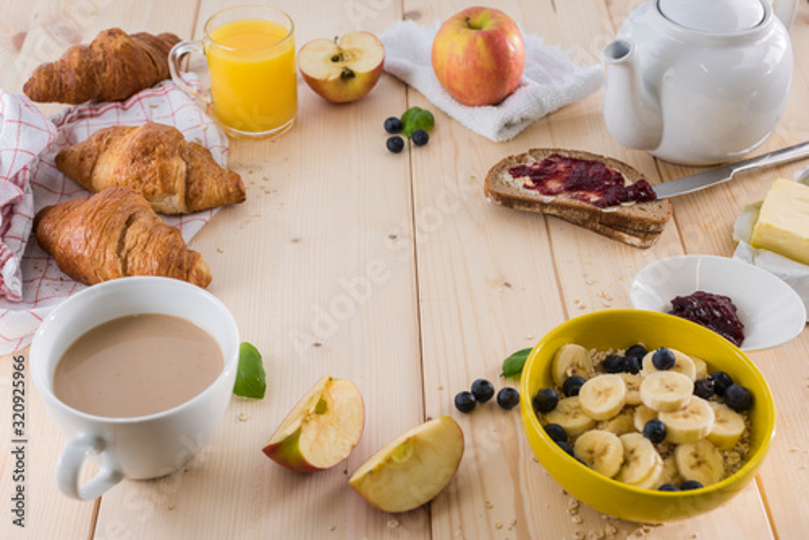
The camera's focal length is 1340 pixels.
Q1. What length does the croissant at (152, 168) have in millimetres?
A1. 131

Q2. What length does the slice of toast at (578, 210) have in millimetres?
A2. 129

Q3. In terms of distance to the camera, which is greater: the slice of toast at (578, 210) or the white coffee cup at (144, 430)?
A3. slice of toast

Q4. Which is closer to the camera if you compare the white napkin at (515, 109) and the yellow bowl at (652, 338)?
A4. yellow bowl

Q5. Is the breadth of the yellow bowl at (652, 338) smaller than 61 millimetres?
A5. Nope.

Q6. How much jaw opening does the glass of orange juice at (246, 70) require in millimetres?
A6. 88

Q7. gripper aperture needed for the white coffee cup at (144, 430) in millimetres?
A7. 111

